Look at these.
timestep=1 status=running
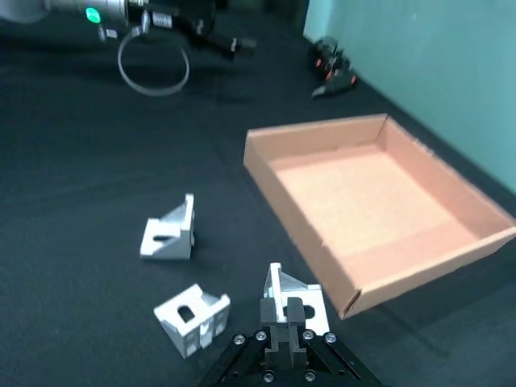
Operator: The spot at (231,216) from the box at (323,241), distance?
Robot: Approx. 95 millimetres.
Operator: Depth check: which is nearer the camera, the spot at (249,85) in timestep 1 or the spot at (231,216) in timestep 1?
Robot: The spot at (231,216) in timestep 1.
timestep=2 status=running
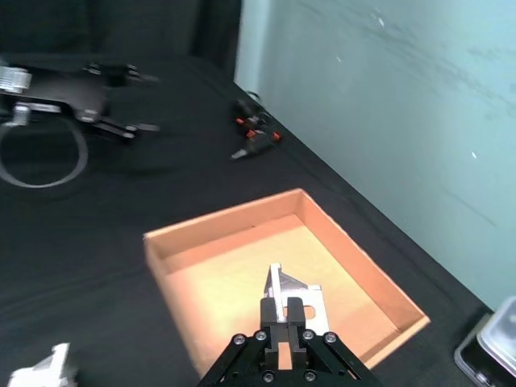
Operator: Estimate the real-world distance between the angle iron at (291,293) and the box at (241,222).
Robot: Approx. 222 millimetres.
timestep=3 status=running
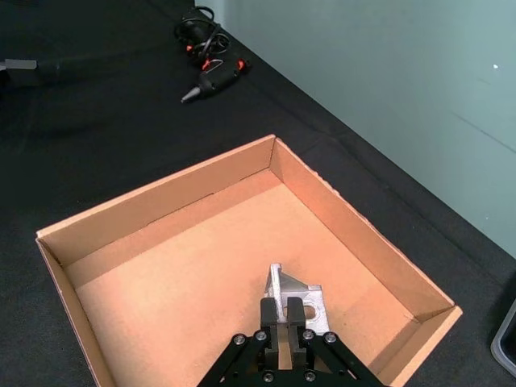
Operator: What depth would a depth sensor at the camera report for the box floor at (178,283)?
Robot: Approx. 232 millimetres.
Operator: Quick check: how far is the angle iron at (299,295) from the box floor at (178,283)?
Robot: Approx. 110 millimetres.
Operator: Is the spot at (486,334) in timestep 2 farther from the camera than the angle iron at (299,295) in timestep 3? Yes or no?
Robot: Yes.
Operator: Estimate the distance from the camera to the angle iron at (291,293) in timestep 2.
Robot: Approx. 156 millimetres.
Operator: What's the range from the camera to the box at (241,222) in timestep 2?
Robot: Approx. 374 millimetres.
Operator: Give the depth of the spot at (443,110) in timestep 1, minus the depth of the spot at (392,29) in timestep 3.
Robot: 192 millimetres.
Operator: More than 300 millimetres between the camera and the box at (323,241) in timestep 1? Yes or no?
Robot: No.
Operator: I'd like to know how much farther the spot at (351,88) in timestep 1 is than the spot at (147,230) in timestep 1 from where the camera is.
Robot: Approx. 291 millimetres.
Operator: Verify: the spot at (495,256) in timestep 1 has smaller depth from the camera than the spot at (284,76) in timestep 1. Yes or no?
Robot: Yes.
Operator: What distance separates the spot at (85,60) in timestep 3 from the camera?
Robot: Approx. 392 millimetres.
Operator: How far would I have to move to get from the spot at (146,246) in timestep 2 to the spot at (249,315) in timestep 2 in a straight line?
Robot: Approx. 133 millimetres.
